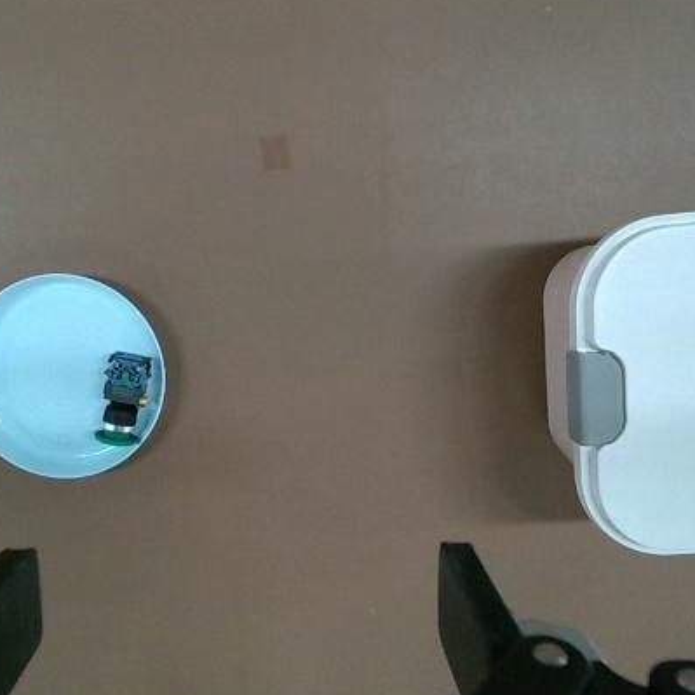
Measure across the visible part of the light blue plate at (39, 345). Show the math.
True span ≈ 18.4 cm
Edges: (61, 274), (61, 478)
Span in the image = 478 - 274 = 204 px
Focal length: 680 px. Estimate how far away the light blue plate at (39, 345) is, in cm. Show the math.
Depth = focal length * true span / span in the image = 680 * 18.4 / 204 = 61.3 cm
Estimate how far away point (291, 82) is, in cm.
58.9
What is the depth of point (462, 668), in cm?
12.8
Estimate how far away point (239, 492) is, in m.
0.623
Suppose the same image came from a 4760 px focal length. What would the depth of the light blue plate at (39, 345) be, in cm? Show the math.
Depth = focal length * true span / span in the image = 4760 * 18.4 / 204 = 429.3 cm
